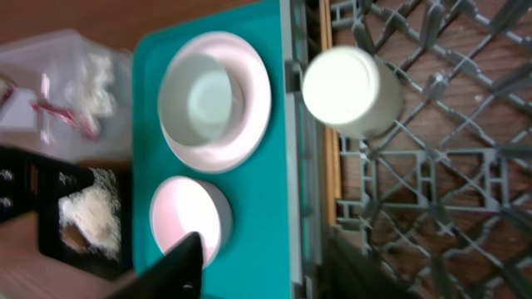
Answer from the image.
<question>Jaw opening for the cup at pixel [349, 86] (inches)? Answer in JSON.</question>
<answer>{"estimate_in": 2.2}</answer>
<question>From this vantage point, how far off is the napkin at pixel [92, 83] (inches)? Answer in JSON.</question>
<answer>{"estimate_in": 17.8}</answer>
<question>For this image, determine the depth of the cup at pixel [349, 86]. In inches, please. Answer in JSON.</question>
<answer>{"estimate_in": 7.5}</answer>
